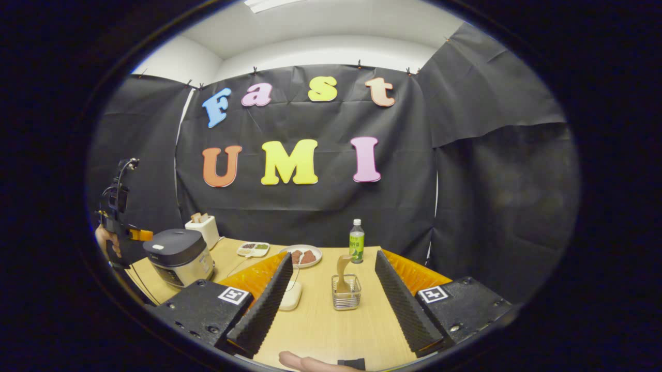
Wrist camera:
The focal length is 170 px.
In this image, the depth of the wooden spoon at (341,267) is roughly 36 cm.
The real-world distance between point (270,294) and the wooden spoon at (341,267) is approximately 32 cm.
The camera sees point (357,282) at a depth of 39 cm.
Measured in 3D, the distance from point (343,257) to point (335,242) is 65 cm.
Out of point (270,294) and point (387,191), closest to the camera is point (270,294).
